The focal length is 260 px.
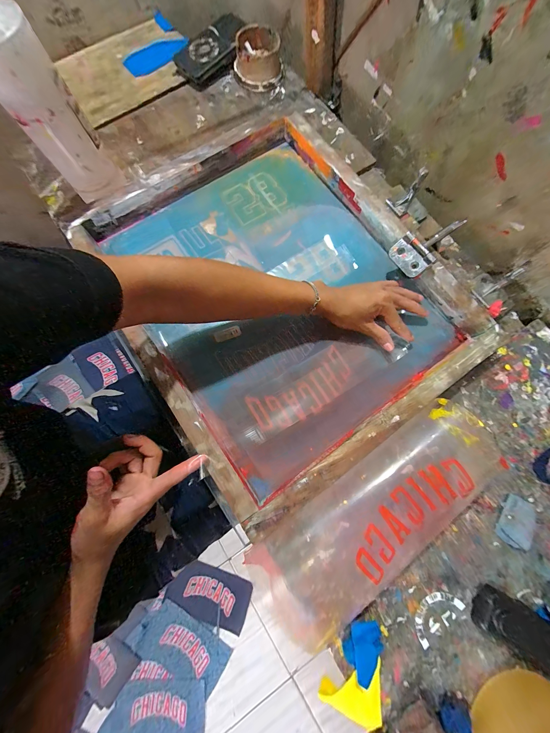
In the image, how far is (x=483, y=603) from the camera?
0.329 metres

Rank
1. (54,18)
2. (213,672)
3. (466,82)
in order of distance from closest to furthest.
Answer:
(466,82) < (54,18) < (213,672)

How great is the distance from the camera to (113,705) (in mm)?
854

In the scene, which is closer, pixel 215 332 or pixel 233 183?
pixel 215 332

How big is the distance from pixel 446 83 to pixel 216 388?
1.857ft

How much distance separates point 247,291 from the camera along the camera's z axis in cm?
30.5

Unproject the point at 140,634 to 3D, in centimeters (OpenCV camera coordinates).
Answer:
(-46.5, 92.6, 88.8)

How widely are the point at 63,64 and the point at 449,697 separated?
1.276 meters

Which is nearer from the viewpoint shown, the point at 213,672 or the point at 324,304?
the point at 324,304

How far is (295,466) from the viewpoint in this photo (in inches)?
14.21

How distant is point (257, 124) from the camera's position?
45.8 centimetres

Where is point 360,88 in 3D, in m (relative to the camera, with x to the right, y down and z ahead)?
(0.166, -0.536, 0.495)

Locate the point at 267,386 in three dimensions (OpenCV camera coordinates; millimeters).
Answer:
(-11, 31, 385)

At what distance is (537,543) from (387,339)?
0.345m

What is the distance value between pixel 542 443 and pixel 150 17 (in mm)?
1193

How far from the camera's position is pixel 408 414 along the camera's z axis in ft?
1.148

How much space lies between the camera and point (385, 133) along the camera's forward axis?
50.1 centimetres

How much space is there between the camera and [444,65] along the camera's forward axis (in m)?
0.371

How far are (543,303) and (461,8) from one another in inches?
16.51

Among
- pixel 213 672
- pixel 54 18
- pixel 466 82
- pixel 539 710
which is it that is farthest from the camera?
pixel 213 672

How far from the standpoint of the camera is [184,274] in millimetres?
263

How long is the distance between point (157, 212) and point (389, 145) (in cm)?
46.6

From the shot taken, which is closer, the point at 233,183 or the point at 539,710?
the point at 539,710
